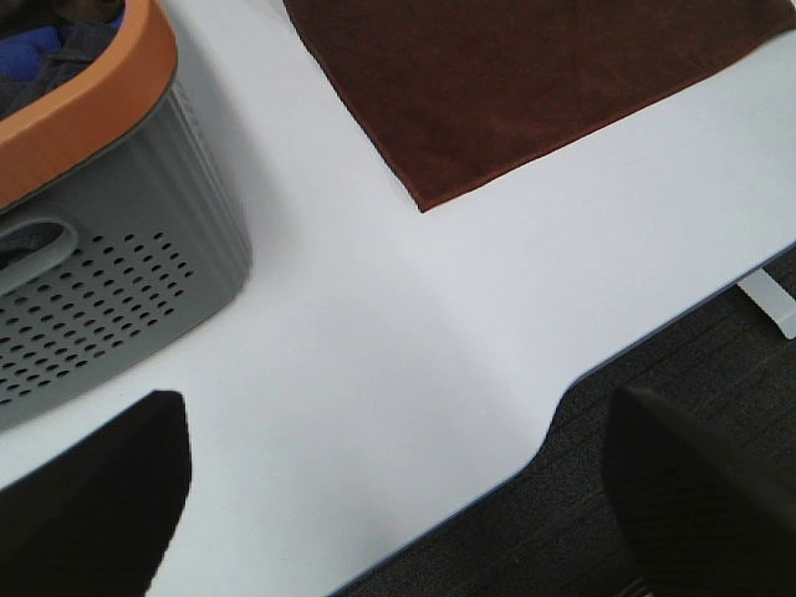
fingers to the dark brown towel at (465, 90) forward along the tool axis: 367 millimetres.
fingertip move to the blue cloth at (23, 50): Left: 238 millimetres, up: 64 millimetres, forward: 330 millimetres.
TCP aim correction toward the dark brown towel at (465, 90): Right: 57 millimetres, up: 36 millimetres.
